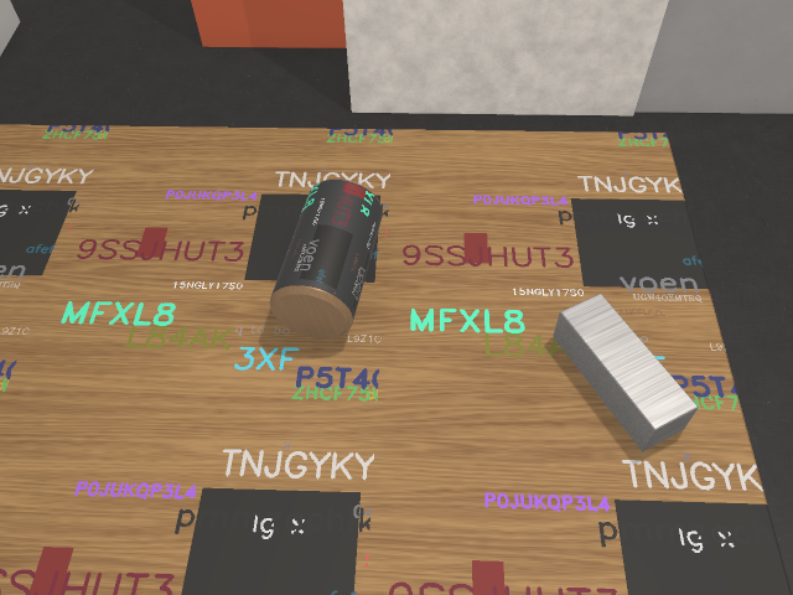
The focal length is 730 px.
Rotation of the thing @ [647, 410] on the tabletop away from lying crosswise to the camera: 63°
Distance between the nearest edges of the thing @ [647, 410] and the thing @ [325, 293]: 15.5 centimetres
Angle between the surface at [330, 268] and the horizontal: 22°
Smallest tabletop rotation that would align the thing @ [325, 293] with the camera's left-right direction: 79°
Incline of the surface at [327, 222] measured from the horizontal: 1°
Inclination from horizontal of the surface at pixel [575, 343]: 89°
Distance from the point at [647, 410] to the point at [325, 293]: 24.3 centimetres
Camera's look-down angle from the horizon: 54°
